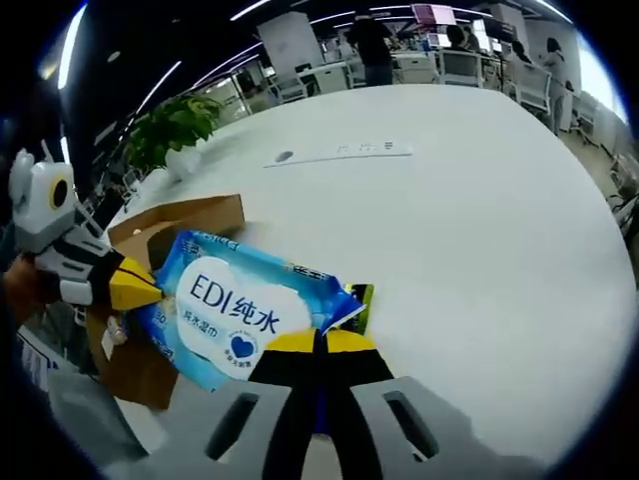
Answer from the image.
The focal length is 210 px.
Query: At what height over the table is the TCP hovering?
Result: roughly 4.4 cm
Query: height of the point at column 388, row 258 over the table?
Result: roughly 0.0 cm
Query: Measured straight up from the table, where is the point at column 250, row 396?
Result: roughly 11.0 cm
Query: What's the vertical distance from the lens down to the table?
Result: roughly 17.4 cm
